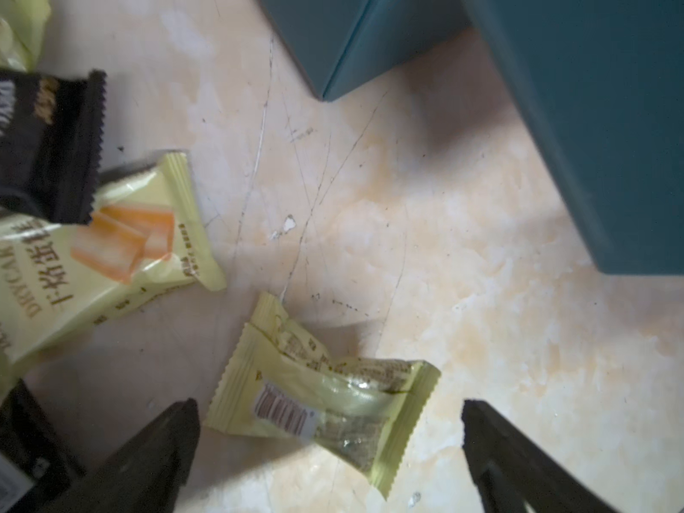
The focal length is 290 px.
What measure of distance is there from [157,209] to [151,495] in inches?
3.25

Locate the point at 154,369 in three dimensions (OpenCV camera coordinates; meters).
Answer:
(-0.074, 0.041, 0.110)

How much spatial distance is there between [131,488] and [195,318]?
0.058 m

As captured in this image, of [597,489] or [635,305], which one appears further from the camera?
[635,305]

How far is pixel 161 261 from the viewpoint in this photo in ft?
0.321

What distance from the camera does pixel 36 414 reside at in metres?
0.087

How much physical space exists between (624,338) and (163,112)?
1.091ft

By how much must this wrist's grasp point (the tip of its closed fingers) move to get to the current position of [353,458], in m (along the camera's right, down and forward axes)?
(0.009, 0.019, 0.010)

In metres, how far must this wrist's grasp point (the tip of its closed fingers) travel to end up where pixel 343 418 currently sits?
0.013

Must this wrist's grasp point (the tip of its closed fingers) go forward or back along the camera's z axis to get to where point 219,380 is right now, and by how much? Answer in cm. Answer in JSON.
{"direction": "forward", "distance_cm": 2.3}

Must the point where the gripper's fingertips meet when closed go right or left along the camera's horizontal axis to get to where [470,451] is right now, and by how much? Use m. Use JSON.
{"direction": "right", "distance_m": 0.045}

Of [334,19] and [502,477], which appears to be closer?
[502,477]

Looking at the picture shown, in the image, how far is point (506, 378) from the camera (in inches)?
7.09

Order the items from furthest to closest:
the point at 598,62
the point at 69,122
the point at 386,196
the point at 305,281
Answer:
1. the point at 386,196
2. the point at 305,281
3. the point at 69,122
4. the point at 598,62

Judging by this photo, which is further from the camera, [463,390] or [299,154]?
[463,390]

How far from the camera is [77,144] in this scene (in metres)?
0.091

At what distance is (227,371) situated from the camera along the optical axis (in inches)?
4.72

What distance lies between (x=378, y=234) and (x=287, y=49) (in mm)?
101

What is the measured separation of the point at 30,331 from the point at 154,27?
0.124 m

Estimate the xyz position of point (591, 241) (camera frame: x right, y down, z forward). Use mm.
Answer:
(78, -5, 95)

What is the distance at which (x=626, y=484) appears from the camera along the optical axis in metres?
0.212

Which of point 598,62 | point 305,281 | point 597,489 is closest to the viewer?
point 598,62

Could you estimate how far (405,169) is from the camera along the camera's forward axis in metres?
0.168

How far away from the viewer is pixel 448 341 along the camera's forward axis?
0.167 metres

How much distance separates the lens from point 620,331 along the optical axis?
229 mm

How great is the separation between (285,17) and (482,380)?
0.672ft

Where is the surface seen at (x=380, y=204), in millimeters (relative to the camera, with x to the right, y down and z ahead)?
(21, -27, 159)
